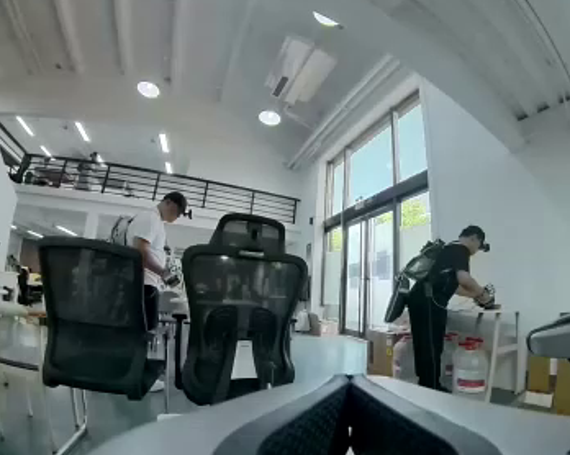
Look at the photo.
Q1. Which is nearest the camera out of the point at x=254, y=190 and the person seen at x=443, y=300? Tell me briefly.
A1. The person seen at x=443, y=300 is in front.

Q2. Give the range difference of the point at x=313, y=48 relative to the point at x=131, y=341. No need to be exact. Tell me briefly.
A2. The point at x=313, y=48 is 3.2 meters farther back.

Q3. What distance is the large bottle seen at x=474, y=365 from the camera at? No need to be exact. Tell me briefly.
A3. It's roughly 1.3 meters from the lens.

Q4. Does the point at x=187, y=138 appear closer to the camera than the point at x=497, y=362 in this picture? Answer yes or no.
A4. No.

Q5. Tell me how far into the scene the point at x=344, y=306 sits, measured from the camera. No need to be exact. Tell me briefly.
A5. It's roughly 4.9 meters from the lens.

